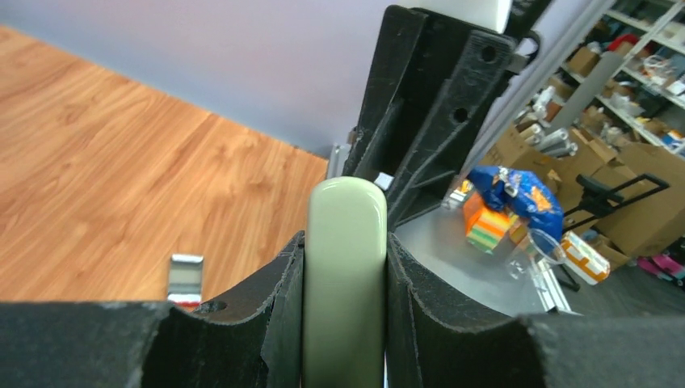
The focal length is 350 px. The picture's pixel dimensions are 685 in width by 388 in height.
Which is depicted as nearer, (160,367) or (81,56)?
(160,367)

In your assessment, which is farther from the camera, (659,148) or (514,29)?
(659,148)

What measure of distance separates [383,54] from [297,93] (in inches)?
22.99

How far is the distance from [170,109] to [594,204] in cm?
260.5

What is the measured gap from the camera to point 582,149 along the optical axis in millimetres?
2638

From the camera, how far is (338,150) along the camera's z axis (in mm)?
797

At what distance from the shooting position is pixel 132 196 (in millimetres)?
494

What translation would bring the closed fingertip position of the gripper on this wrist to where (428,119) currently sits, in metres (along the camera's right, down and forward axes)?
(0.043, -0.058, 0.031)

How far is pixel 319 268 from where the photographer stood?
112mm

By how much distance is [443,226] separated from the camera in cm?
77.7

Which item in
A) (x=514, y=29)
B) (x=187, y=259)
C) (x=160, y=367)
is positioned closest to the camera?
(x=160, y=367)

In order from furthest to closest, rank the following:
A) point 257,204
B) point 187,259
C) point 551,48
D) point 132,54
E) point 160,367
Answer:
point 132,54 → point 551,48 → point 257,204 → point 187,259 → point 160,367

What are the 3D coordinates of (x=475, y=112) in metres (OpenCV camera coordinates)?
(0.065, -0.044, 0.180)

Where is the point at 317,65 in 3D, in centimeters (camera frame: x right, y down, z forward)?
(-6.4, -26.3, 69.9)

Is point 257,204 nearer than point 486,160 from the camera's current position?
Yes

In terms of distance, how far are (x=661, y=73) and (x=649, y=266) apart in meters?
2.323

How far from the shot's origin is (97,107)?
0.585 m

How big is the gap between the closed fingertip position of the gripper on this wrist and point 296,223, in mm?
456

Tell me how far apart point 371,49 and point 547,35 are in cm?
31.7

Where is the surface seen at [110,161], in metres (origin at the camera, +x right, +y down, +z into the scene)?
(-0.358, -0.054, 0.520)

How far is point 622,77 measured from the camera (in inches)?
172.72

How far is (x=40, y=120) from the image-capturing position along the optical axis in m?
0.519

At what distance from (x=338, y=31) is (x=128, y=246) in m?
0.505

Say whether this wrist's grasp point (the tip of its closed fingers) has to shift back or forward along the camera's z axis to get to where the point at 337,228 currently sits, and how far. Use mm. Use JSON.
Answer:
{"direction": "back", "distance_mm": 36}

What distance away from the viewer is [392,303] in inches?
4.21

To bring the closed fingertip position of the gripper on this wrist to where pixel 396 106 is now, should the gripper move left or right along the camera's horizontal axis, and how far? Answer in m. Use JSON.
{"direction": "right", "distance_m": 0.029}

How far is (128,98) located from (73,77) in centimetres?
9.2
